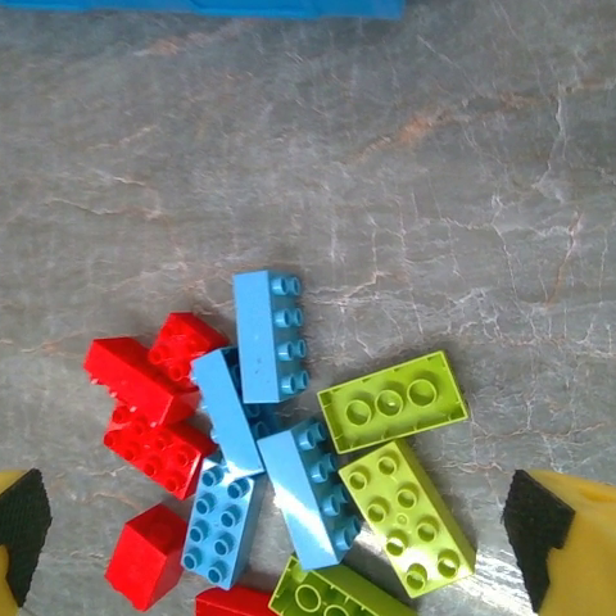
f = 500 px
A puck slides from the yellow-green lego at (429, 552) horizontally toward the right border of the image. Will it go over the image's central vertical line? no
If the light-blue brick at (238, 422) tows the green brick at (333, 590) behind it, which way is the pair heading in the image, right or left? left
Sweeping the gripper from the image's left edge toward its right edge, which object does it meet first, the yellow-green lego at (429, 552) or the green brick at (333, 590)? the green brick
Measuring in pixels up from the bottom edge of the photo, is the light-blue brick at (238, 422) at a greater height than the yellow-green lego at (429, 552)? yes
